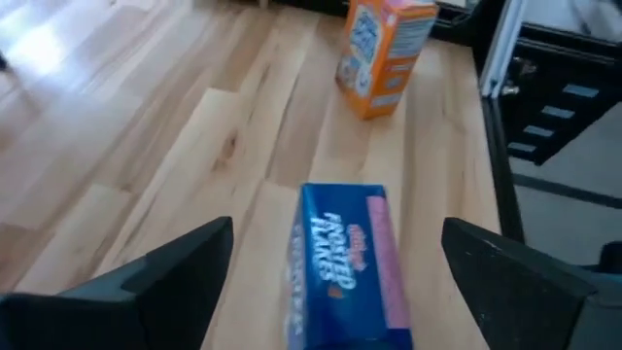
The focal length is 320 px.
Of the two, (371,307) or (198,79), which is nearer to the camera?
(371,307)

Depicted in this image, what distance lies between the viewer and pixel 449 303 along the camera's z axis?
9.74 inches

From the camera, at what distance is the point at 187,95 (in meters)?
0.34

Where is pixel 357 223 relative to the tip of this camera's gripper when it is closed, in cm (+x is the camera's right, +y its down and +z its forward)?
(0.9, 0.0, 2.4)

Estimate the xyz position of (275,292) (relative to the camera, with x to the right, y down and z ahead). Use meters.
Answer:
(-0.028, 0.086, 0.237)

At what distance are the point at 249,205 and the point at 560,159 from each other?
1860 millimetres

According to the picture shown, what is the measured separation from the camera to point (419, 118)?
0.36m

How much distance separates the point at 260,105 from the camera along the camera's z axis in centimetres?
34.3

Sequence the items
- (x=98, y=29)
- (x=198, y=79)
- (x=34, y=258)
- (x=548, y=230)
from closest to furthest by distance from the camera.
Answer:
1. (x=34, y=258)
2. (x=198, y=79)
3. (x=98, y=29)
4. (x=548, y=230)

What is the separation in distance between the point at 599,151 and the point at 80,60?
2209 millimetres

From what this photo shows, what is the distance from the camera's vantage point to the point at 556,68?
0.46 m

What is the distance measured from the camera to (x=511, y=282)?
74mm

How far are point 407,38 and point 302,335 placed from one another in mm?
251

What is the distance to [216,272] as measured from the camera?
0.301 ft

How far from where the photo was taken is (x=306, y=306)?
4.66 inches

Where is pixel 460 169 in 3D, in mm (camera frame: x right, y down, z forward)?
(153, -8, 327)

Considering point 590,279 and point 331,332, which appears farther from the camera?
point 331,332

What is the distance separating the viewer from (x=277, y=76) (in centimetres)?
37.3

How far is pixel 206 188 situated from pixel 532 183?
165.8 cm

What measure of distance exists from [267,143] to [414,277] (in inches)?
7.19

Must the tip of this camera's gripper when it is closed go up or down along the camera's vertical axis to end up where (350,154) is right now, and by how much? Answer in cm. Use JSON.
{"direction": "up", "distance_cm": 4.3}

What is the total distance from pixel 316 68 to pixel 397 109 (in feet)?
0.37

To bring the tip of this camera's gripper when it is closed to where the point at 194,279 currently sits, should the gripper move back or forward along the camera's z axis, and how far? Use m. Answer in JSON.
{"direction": "back", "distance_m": 0.030}

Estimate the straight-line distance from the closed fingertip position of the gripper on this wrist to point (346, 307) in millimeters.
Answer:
29

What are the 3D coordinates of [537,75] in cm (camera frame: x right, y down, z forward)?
(33.8, -15.4, 46.8)

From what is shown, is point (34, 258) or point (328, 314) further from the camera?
point (34, 258)

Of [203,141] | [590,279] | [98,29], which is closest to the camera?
[590,279]
